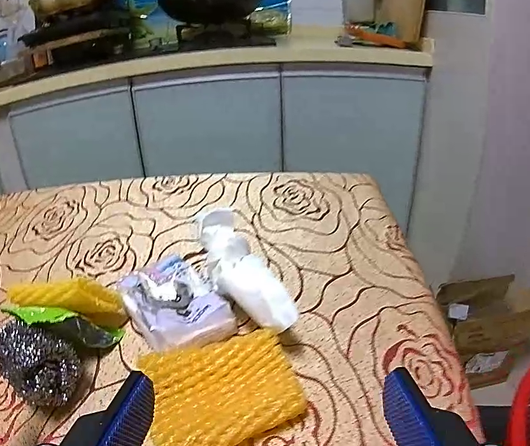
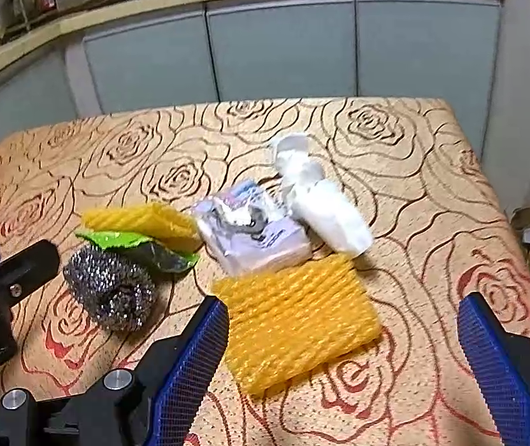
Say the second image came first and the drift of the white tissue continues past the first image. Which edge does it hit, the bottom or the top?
the bottom
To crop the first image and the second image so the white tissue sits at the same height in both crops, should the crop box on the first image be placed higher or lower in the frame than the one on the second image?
lower
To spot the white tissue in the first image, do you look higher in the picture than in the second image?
no
